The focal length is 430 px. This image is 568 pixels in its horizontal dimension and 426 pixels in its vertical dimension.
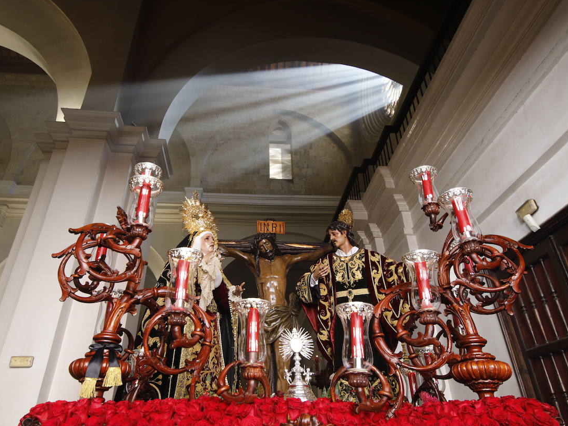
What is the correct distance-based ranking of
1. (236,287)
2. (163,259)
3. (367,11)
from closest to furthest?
(236,287), (367,11), (163,259)

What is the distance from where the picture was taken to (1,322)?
401cm

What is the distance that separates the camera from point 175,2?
6840 millimetres

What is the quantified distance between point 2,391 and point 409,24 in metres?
7.28

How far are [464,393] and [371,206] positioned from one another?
3.27m

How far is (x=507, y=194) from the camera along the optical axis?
3.99 metres

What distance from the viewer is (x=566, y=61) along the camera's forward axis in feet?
10.6

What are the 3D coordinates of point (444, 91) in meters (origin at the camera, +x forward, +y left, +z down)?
(4.96, -1.81, -1.37)

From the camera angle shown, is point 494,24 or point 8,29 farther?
point 8,29

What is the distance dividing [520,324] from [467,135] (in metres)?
1.94

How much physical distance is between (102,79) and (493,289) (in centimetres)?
522

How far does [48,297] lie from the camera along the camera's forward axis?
4.01m

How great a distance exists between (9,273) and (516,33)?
5.31m

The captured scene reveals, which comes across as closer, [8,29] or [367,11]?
[8,29]

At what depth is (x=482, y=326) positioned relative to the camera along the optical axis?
441 cm

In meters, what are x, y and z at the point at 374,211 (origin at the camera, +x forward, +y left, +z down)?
(6.97, -1.45, -0.02)

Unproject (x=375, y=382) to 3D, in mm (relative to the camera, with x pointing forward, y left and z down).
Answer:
(3712, -782, 1448)

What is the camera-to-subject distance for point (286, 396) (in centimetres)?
326

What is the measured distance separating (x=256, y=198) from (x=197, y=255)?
846 cm

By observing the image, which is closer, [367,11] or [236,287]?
[236,287]

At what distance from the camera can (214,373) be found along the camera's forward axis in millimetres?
3903

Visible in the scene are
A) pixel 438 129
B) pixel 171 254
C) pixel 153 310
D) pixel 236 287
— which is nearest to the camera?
pixel 171 254

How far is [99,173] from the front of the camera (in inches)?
189
